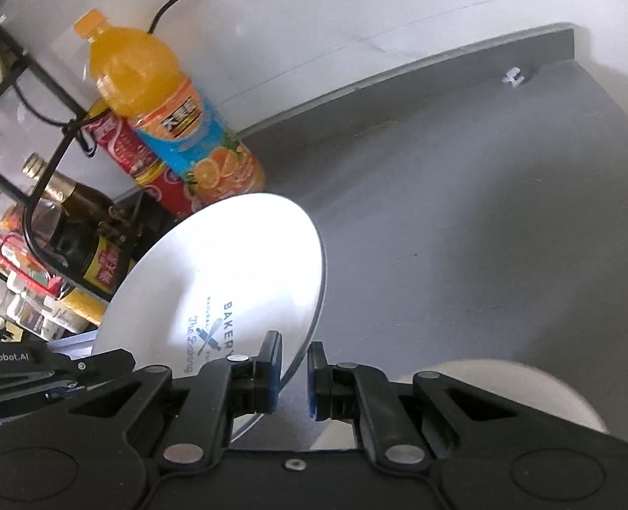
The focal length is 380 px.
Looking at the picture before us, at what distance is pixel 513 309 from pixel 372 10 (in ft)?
1.042

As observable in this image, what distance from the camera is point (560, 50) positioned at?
33.7cm

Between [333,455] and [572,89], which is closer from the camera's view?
[333,455]

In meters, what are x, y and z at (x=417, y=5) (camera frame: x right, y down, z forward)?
(0.113, -0.262, 0.324)

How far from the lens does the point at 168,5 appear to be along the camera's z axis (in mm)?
288

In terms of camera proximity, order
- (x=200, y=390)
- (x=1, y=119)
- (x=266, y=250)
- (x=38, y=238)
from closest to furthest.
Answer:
1. (x=200, y=390)
2. (x=266, y=250)
3. (x=38, y=238)
4. (x=1, y=119)

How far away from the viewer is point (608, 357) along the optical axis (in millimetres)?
204

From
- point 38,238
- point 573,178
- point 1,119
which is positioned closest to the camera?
point 573,178

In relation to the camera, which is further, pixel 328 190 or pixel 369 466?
pixel 328 190

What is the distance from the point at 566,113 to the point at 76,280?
53.8 centimetres

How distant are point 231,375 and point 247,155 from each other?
1.171 feet

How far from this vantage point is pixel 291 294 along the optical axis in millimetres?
174

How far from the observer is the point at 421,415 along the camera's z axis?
7.8 centimetres

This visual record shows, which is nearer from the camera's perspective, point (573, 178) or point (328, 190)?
point (573, 178)

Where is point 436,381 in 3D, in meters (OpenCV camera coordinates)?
(0.029, 0.030, 0.083)

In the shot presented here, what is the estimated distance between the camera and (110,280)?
14.70 inches

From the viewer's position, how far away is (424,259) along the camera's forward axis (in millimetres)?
309

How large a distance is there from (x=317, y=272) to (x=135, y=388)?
90 mm

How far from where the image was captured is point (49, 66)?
1.071 ft

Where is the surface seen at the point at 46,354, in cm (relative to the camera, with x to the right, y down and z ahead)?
(-14.0, 5.3, 15.7)

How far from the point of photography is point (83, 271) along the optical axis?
0.345 metres

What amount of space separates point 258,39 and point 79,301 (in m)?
0.348

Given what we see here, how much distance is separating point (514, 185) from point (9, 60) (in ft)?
1.784
